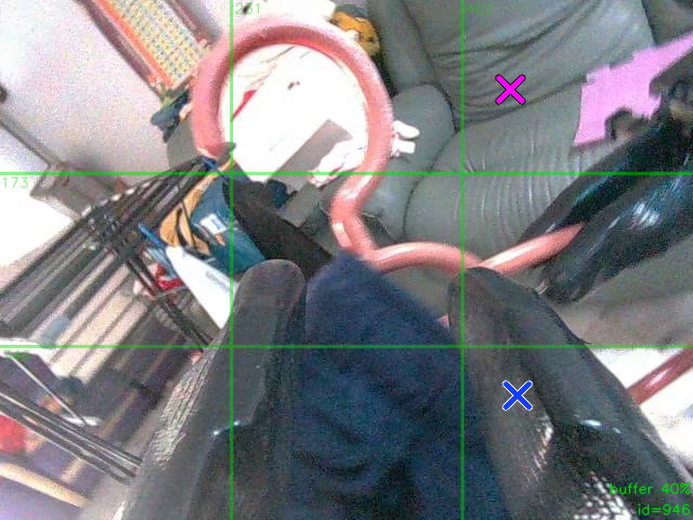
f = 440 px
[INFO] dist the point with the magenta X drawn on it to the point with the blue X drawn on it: 122.4 cm
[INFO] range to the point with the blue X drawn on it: 6.7 cm
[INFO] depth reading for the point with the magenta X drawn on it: 113.3 cm
